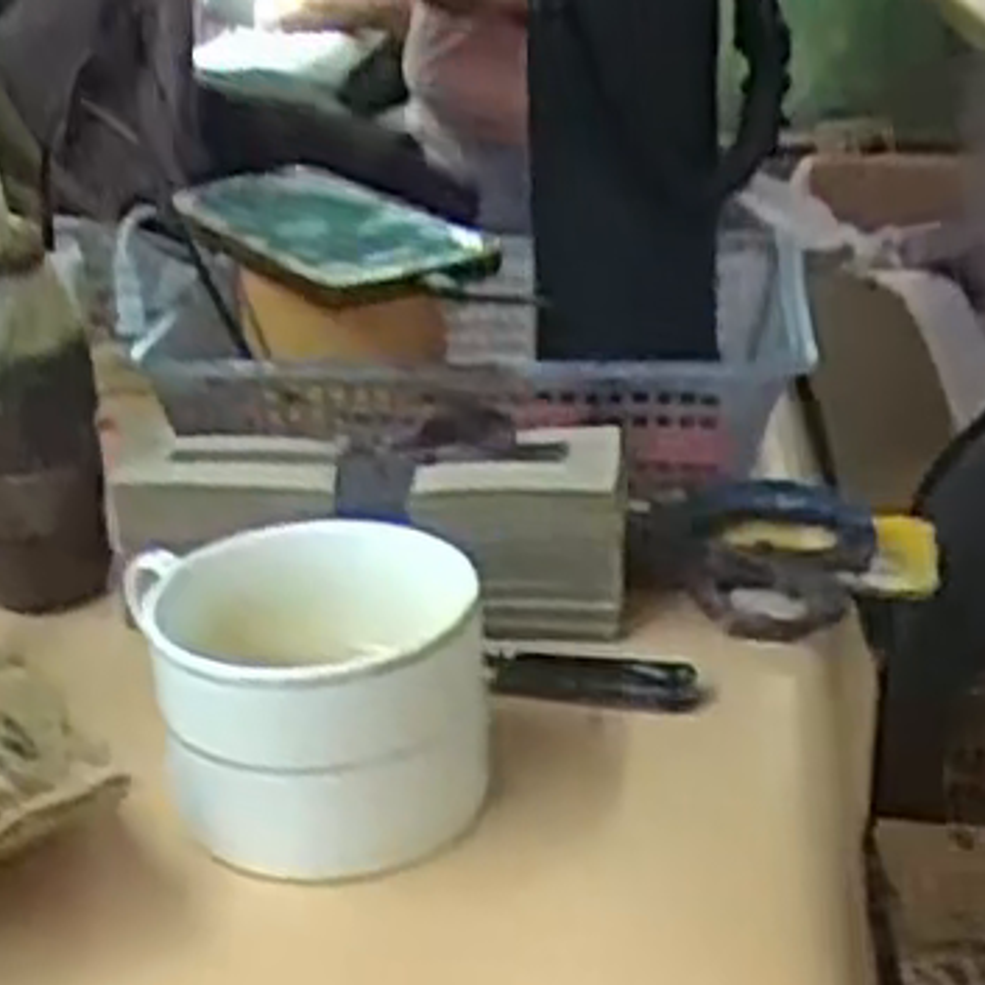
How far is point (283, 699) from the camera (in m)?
0.42
